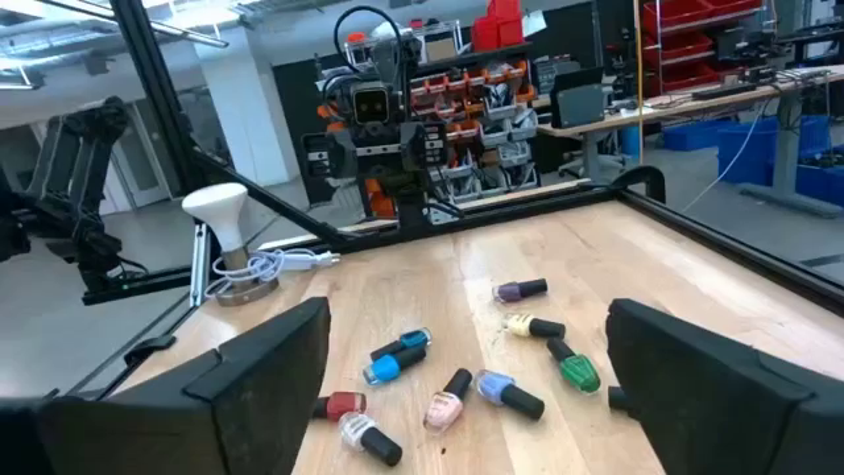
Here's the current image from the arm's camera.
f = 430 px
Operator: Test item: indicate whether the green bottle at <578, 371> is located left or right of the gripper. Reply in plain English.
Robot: The side of the gripper that the green bottle at <578, 371> is on is the right.
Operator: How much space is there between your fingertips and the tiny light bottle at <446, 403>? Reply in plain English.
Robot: Straight-line range from the fingertips to the tiny light bottle at <446, 403>: 25.1 cm.
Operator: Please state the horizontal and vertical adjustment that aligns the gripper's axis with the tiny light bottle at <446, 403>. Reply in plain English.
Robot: The in-plane displacement from the gripper axis to the tiny light bottle at <446, 403> amounts to 0.6 cm to the right and 18.2 cm down.
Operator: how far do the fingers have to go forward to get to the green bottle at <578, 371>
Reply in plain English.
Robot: In the pointing direction, the distance still to close between the jaws and the green bottle at <578, 371> is 18.4 cm.
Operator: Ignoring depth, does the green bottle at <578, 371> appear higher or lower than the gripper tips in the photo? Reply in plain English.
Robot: The green bottle at <578, 371> is lower in the photo.
